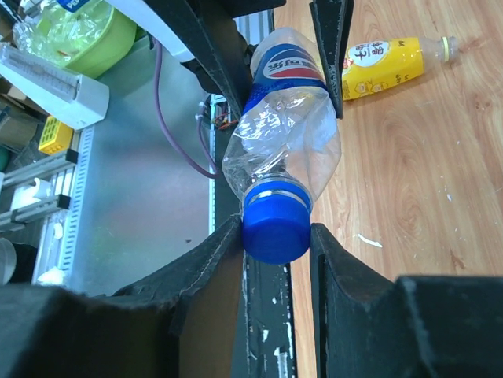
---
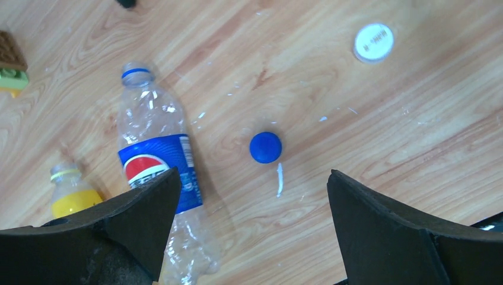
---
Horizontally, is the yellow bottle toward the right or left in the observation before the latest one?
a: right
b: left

a

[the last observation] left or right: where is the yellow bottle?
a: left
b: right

a

